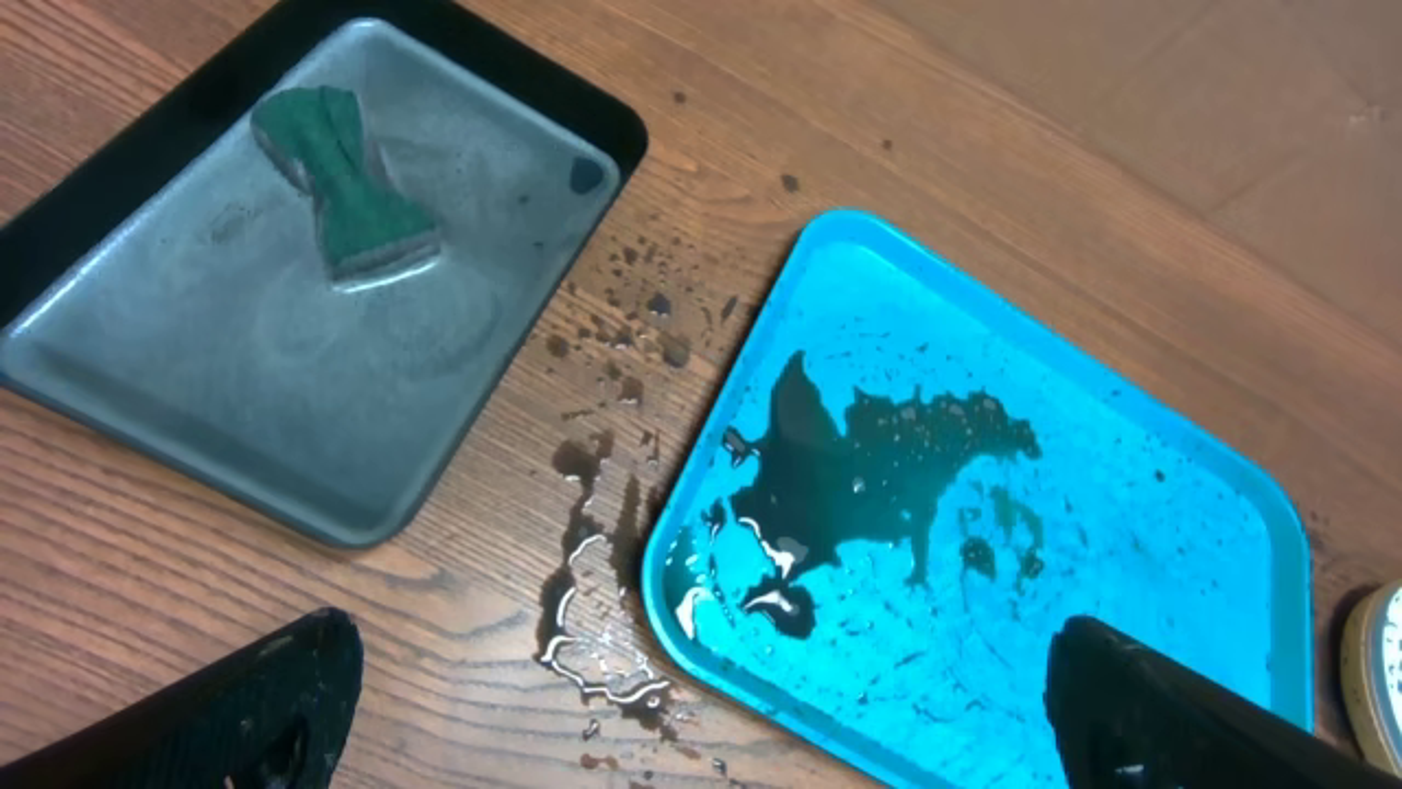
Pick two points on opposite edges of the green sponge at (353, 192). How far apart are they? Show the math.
Physical span ≈ 10.9 cm
Endpoints: (294, 88), (397, 271)
Span in the image = √((397 - 294)² + (271 - 88)²) = 210 px
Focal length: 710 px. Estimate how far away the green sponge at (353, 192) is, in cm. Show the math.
Distance = focal length × physical span / span in the image = 710 × 10.9 / 210 = 36.9 cm
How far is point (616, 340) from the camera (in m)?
0.38
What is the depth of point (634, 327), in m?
0.39
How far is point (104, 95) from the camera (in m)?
0.34
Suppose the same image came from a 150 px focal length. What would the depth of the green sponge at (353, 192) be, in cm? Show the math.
Distance = focal length × physical span / span in the image = 150 × 10.9 / 210 = 7.8 cm
